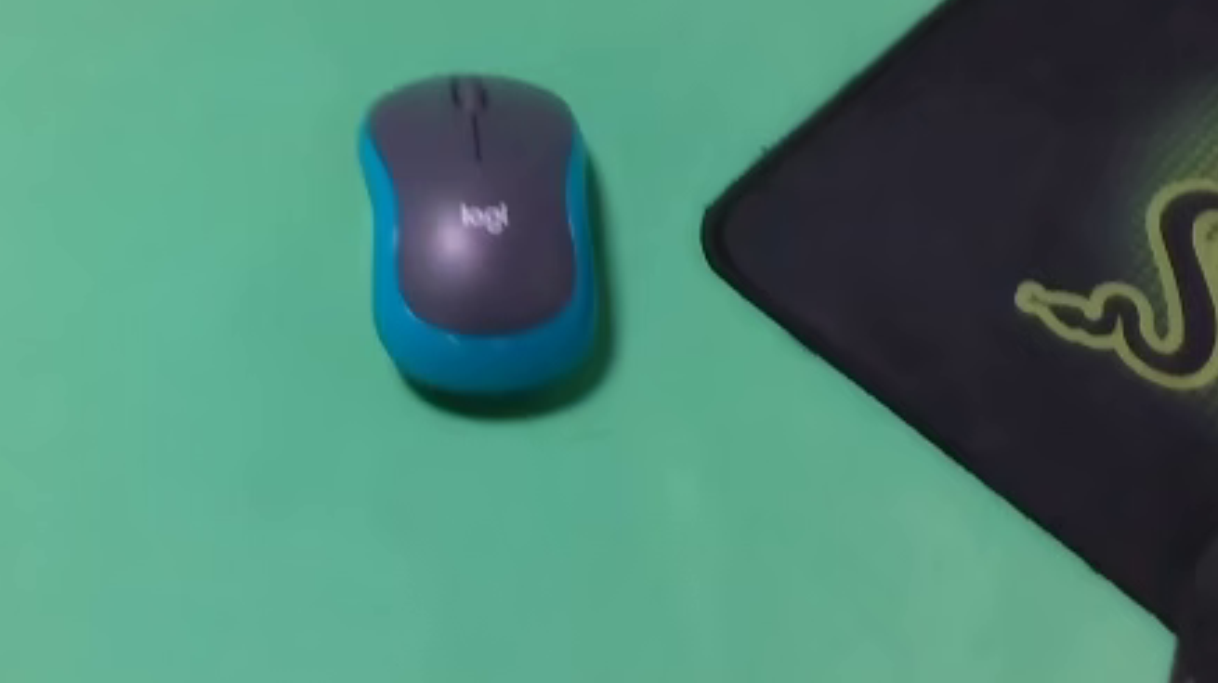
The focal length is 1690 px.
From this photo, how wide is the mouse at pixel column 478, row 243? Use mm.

Approx. 55 millimeters

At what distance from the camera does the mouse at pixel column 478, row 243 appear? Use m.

Approx. 0.403 meters

